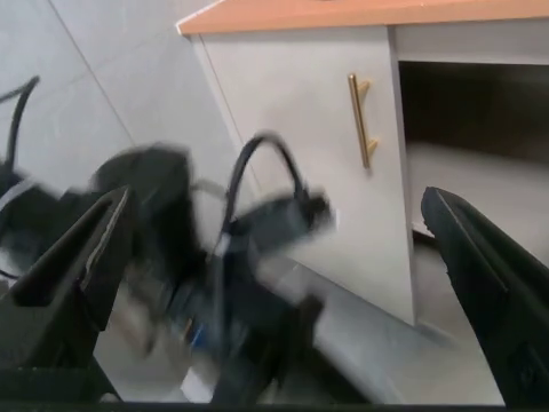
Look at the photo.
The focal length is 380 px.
(1) Which is further off, the spot at x=365, y=155 or the spot at x=526, y=156?
Solution: Given the spot at x=365, y=155 and the spot at x=526, y=156, the farther one from the lens is the spot at x=526, y=156.
(2) Which is further off, the spot at x=304, y=147 or the spot at x=451, y=322?
Solution: Given the spot at x=304, y=147 and the spot at x=451, y=322, the farther one from the lens is the spot at x=451, y=322.
(3) Distance between the spot at x=451, y=322 and the spot at x=357, y=219 please
Solution: Measured in 3D, the distance from the spot at x=451, y=322 to the spot at x=357, y=219 is 298 mm.
